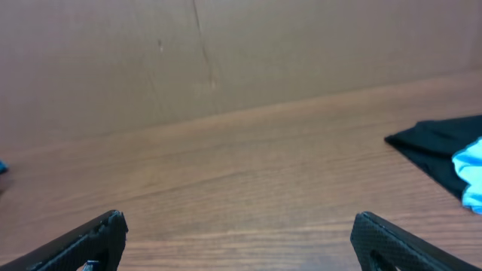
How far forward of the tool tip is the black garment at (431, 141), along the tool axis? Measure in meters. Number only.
0.252

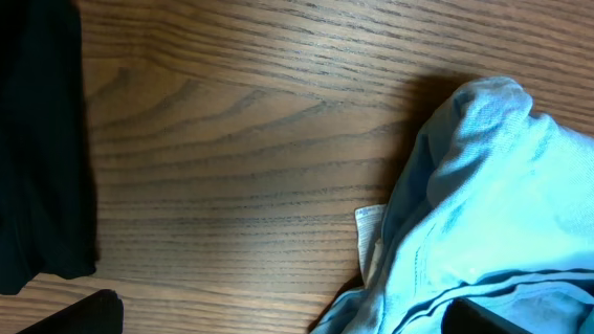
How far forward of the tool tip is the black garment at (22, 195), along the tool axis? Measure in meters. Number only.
0.062

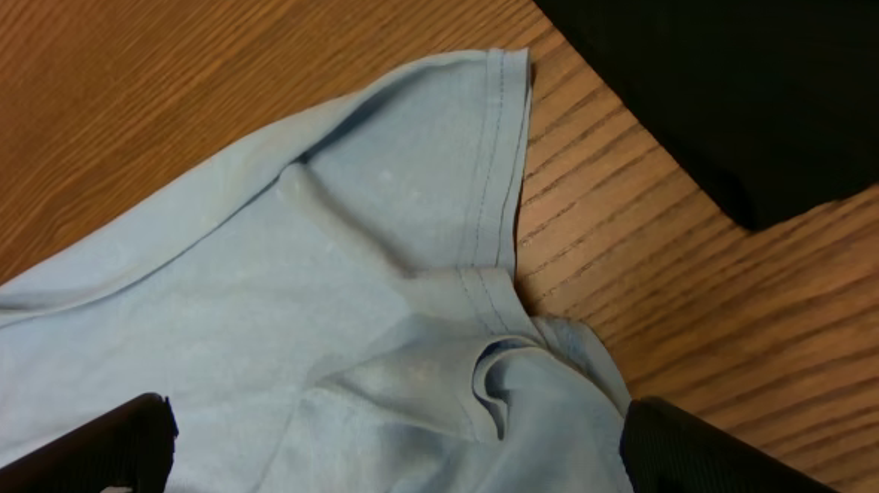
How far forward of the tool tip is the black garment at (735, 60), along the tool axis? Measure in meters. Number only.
0.103

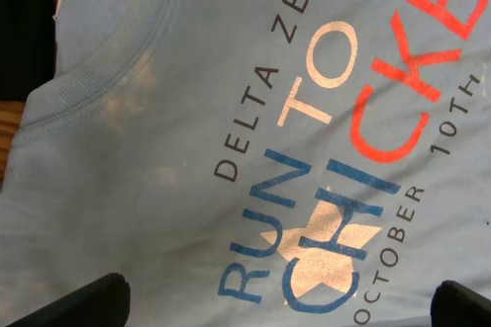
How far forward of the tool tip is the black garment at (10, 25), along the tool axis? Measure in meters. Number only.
0.097

